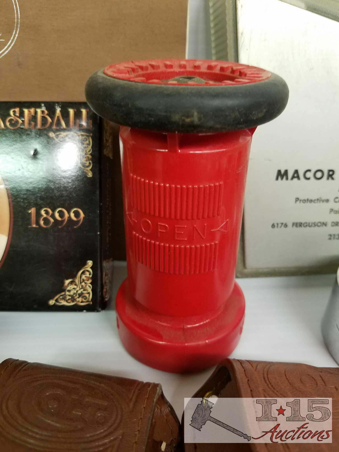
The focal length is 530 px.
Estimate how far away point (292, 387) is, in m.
0.238
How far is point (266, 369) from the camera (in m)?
0.248
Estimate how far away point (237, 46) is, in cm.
32.2
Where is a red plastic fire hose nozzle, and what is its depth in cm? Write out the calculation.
Pixel: (183, 199)
Edge pixels: (178, 371), (187, 59)
Apparent span = √((187 − 178)² + (371 − 59)²) = 312 px
Physical span ≈ 15.5 cm
Distance = focal length × physical span ÷ apparent span = 530 × 15.5 ÷ 312 = 26.3 cm
